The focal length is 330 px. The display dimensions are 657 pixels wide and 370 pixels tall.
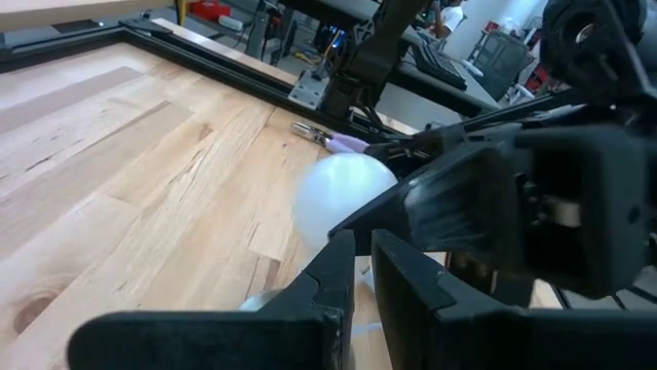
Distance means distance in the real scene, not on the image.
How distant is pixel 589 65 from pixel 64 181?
15.45 inches

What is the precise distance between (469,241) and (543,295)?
37.9 centimetres

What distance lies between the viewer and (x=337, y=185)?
0.549 feet

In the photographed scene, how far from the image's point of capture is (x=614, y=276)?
0.369 feet

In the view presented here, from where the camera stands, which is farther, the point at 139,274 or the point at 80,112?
the point at 80,112

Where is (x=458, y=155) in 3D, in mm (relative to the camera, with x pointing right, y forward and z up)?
(55, 143, 14)

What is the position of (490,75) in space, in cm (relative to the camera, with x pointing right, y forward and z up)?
(167.3, 347.8, 118.2)

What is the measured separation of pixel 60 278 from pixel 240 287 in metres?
0.121

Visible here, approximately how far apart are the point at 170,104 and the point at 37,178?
0.198 metres

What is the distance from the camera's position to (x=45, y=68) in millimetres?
394

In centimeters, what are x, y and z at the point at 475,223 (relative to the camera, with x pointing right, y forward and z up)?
(6.3, 14.5, -1.6)

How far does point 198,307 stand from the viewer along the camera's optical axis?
244 mm

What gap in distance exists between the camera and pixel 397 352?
77 mm

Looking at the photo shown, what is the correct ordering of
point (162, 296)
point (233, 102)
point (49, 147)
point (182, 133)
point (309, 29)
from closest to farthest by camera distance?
point (162, 296)
point (49, 147)
point (182, 133)
point (233, 102)
point (309, 29)

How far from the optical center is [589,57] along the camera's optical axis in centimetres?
18.7

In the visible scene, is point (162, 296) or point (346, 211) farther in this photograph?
point (162, 296)

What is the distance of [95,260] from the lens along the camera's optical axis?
24.0 cm

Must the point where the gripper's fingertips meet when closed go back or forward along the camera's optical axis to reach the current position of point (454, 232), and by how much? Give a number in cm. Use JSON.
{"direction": "forward", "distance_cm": 3.5}

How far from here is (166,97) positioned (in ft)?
1.474

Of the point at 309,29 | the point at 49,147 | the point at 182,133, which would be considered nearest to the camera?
the point at 49,147

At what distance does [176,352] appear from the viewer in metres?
0.036

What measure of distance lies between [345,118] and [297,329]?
1.800 ft

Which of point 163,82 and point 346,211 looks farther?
point 163,82

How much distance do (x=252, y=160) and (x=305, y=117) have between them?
0.178 metres

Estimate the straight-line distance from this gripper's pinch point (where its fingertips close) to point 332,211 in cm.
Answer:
5.5

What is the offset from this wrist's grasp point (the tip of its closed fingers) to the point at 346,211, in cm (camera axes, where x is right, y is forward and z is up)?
(-0.3, 5.2, 0.8)

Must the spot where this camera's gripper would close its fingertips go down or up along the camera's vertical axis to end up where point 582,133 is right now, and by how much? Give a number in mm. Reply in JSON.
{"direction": "up", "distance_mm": 38}
